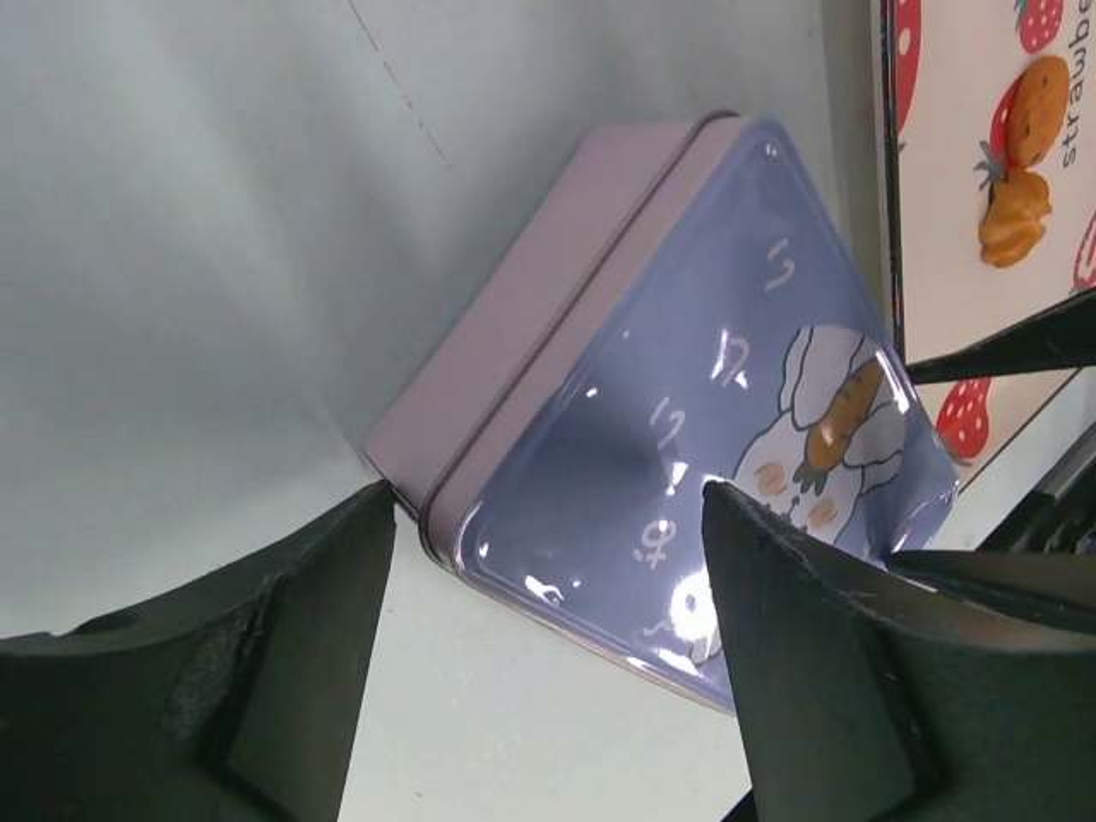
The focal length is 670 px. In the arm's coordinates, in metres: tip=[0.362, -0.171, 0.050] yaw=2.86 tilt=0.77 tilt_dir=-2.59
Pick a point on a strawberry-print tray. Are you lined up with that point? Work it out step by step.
Strawberry-print tray: pixel (956, 59)
Going straight down, the gripper lands at: (545, 495)
Gap right in the image ≈ 0.205 m
Gap up in the image ≈ 0.109 m
Image right, in the arm's axes = (cos(yaw), sin(yaw)) = (cos(2.86), sin(2.86)) = (-0.961, 0.278)
Image up, in the arm's axes = (-sin(yaw), cos(yaw)) = (-0.278, -0.961)
Move = gap right * image right + gap up * image up = 0.205 * (-0.961, 0.278) + 0.109 * (-0.278, -0.961) = (-0.227, -0.048) m
New position = tip + move = (0.362, -0.171) + (-0.227, -0.048) = (0.135, -0.219) m
Distance to move = sqrt((-0.227)^2 + (-0.048)^2) = 0.232 m
Lined up (within 0.02 m)? 0.232 >= 0.02, so no
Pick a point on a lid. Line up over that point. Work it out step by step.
Lid: pixel (744, 367)
Going straight down, the gripper lands at: (545, 495)
Gap right in the image ≈ 0.049 m
Gap up in the image ≈ 0.025 m
Image right, in the arm's axes = (cos(yaw), sin(yaw)) = (cos(2.86), sin(2.86)) = (-0.961, 0.278)
Image up, in the arm's axes = (-sin(yaw), cos(yaw)) = (-0.278, -0.961)
Move = gap right * image right + gap up * image up = 0.049 * (-0.961, 0.278) + 0.025 * (-0.278, -0.961) = (-0.054, -0.010) m
New position = tip + move = (0.362, -0.171) + (-0.054, -0.010) = (0.308, -0.181) m
Distance to move = sqrt((-0.054)^2 + (-0.010)^2) = 0.055 m
Lined up before moving (within 0.02 m)? 0.055 >= 0.02, so no
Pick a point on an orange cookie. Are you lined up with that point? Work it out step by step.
Orange cookie: pixel (1040, 103)
Going straight down, the gripper lands at: (545, 495)
Gap right in the image ≈ 0.265 m
Gap up in the image ≈ 0.096 m
Image right, in the arm's axes = (cos(yaw), sin(yaw)) = (cos(2.86), sin(2.86)) = (-0.961, 0.278)
Image up, in the arm's axes = (-sin(yaw), cos(yaw)) = (-0.278, -0.961)
Move = gap right * image right + gap up * image up = 0.265 * (-0.961, 0.278) + 0.096 * (-0.278, -0.961) = (-0.281, -0.019) m
New position = tip + move = (0.362, -0.171) + (-0.281, -0.019) = (0.081, -0.190) m
Distance to move = sqrt((-0.281)^2 + (-0.019)^2) = 0.282 m
Lined up (within 0.02 m)? 0.282 >= 0.02, so no
